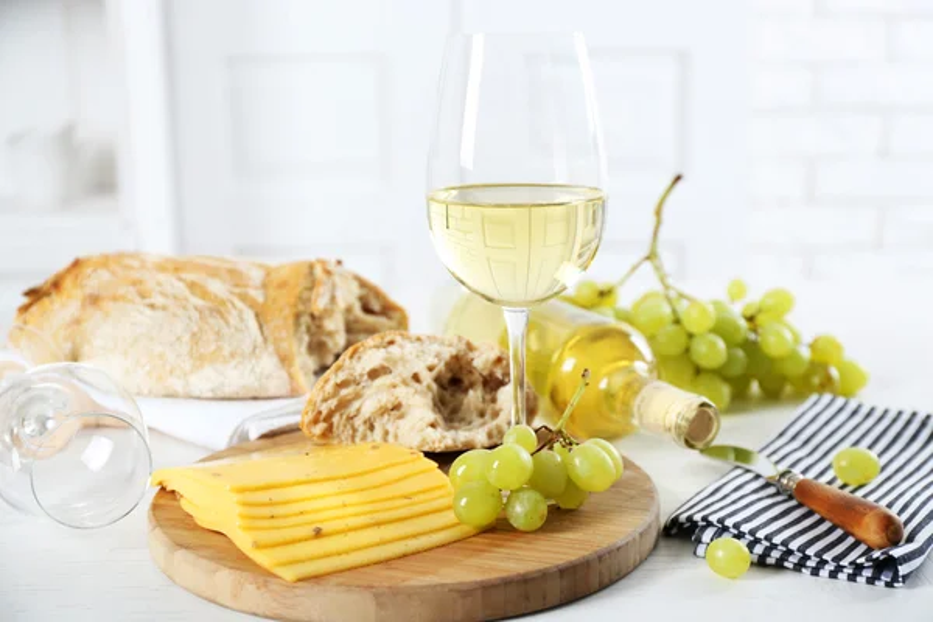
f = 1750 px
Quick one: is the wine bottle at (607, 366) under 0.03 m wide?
No.
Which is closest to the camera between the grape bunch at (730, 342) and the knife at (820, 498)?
knife
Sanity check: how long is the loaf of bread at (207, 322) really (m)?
0.227
